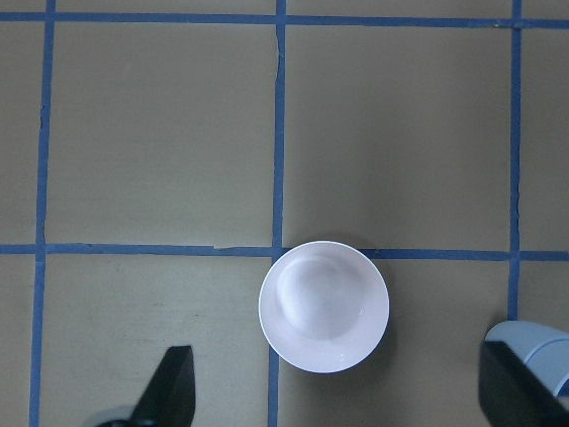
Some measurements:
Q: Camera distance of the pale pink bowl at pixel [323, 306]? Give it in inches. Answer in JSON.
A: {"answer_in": 18.5}
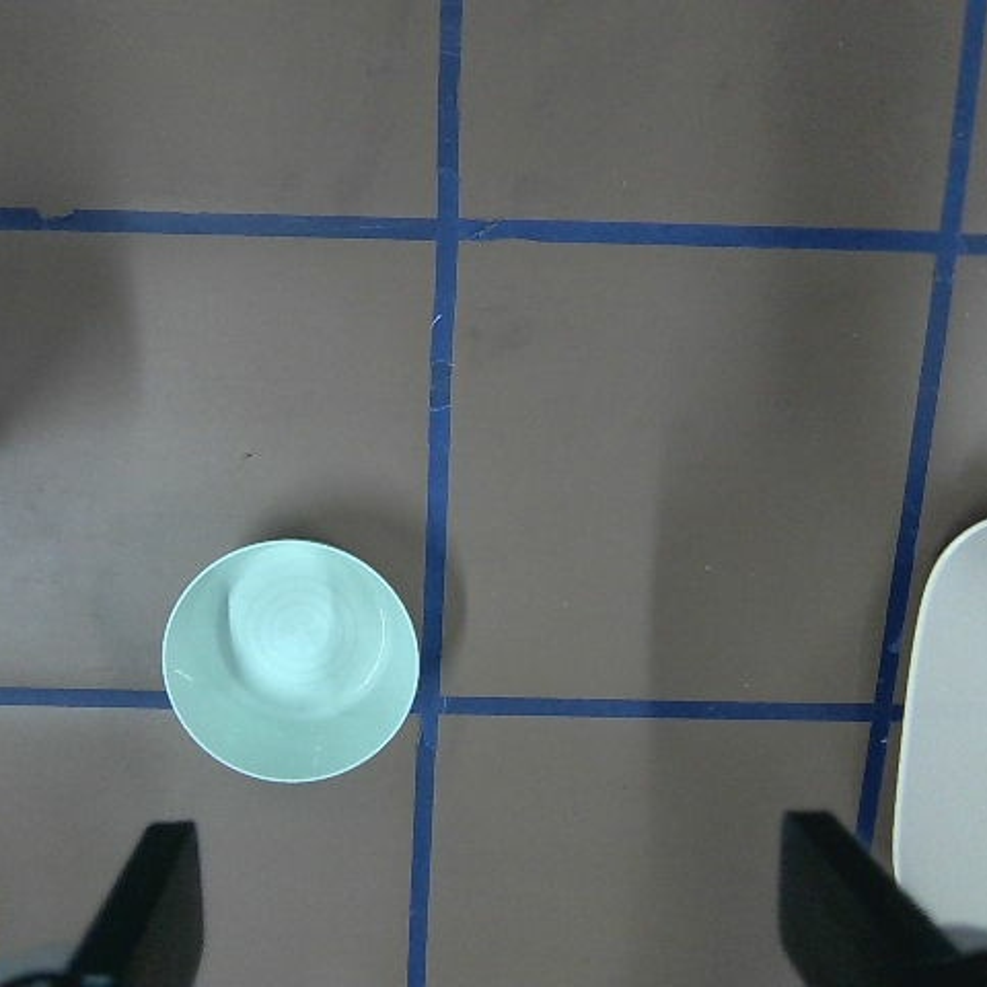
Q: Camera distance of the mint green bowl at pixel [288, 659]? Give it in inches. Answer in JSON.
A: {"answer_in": 19.1}
